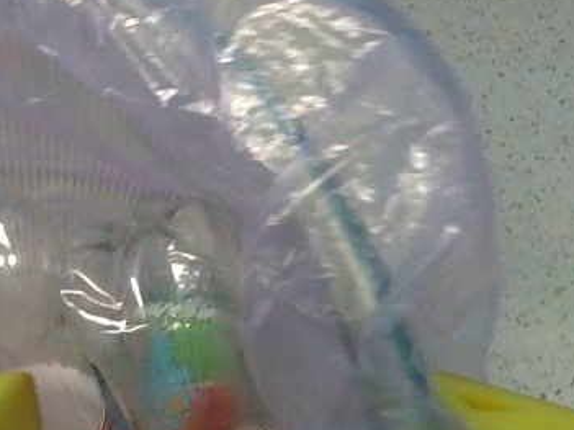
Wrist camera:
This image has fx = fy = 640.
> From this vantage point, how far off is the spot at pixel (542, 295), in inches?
13.4 inches
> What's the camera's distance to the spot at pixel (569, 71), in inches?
14.8 inches
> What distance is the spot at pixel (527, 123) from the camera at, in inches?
14.6 inches
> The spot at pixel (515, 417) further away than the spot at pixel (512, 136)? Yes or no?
no
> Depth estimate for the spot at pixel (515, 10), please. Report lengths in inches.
15.6 inches
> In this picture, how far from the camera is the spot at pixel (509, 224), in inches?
14.1 inches
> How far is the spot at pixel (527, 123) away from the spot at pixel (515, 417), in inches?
12.6 inches
